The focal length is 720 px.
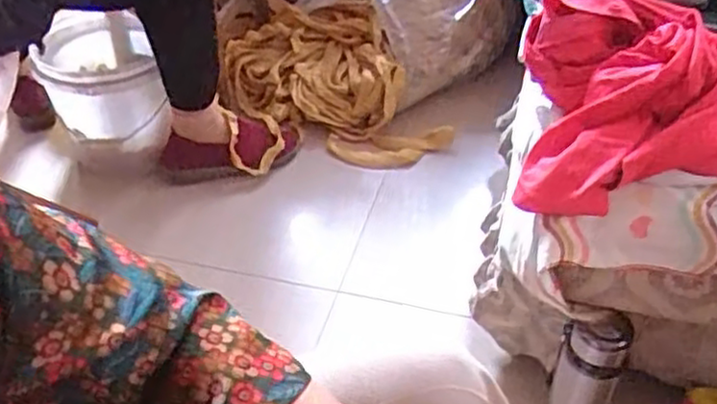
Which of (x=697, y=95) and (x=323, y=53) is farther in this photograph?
(x=323, y=53)

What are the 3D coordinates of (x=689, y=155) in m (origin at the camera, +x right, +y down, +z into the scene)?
(0.301, -0.042, 0.639)

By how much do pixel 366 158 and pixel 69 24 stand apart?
57.3 cm

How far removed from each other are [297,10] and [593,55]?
1007 mm

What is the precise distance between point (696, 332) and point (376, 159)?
2.286ft

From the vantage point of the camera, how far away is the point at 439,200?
4.411 feet

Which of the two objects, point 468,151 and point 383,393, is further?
point 468,151

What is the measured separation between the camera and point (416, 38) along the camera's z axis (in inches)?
58.73

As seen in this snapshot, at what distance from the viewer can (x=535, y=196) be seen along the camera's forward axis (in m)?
0.67

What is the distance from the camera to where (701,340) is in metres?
0.85

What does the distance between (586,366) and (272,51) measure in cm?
99.5

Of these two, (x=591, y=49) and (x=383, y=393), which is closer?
(x=383, y=393)

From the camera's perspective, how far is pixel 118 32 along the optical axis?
137.4cm

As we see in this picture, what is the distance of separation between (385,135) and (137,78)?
1.496 ft

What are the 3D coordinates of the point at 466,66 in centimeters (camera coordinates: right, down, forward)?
(22.4, -27.8, 148.4)

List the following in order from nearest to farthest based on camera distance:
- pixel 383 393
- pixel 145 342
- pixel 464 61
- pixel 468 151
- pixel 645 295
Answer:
pixel 145 342 → pixel 383 393 → pixel 645 295 → pixel 468 151 → pixel 464 61

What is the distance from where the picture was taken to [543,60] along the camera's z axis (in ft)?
2.36

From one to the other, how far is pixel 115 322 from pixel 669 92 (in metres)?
0.53

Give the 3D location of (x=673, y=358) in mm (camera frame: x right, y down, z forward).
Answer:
(405, 201, 896)

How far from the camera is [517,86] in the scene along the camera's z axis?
4.695ft

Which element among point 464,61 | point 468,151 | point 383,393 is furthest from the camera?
point 464,61

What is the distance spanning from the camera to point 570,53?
2.267 feet

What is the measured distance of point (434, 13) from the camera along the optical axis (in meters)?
1.48
